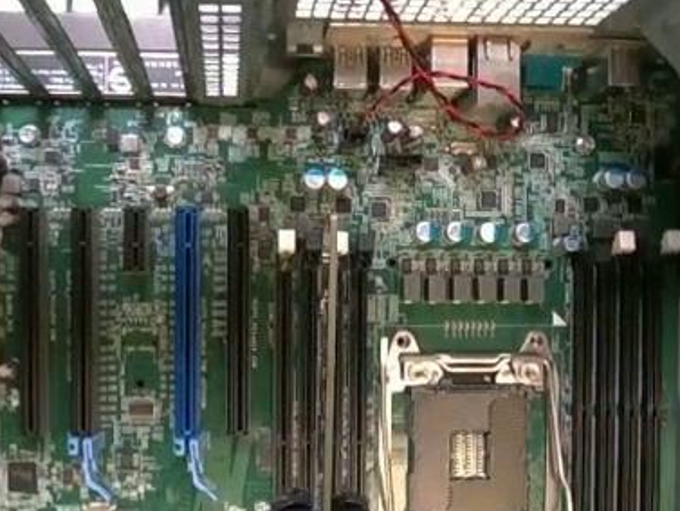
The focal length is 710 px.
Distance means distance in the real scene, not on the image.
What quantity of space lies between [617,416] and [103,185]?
0.233 meters

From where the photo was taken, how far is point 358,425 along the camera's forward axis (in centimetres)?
28.7

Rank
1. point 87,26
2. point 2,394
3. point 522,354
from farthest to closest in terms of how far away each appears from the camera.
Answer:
point 522,354, point 2,394, point 87,26

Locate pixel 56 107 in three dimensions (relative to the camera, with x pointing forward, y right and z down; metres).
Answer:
(0.282, -0.114, -0.060)

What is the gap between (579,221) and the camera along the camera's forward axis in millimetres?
312

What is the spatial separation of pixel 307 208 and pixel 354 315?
47 millimetres

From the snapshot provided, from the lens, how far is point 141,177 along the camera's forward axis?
0.934ft

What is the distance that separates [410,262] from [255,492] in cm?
11.3

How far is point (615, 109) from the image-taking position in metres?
0.320

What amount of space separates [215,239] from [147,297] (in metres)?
0.036

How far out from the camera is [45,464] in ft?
0.883

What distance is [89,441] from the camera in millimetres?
258

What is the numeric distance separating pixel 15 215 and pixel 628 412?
0.857 ft

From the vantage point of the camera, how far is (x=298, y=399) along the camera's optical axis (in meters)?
0.284

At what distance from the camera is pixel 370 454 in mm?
288

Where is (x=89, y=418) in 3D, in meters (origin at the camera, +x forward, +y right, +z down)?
(0.263, -0.097, 0.063)

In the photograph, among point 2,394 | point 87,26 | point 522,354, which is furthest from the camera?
point 522,354

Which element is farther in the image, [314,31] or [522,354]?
[522,354]

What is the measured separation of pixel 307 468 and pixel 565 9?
0.638 feet

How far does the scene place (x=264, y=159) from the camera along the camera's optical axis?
0.962 ft

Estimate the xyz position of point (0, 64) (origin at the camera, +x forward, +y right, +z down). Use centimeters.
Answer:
(24.0, -11.7, -6.6)

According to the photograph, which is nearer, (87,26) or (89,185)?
(87,26)
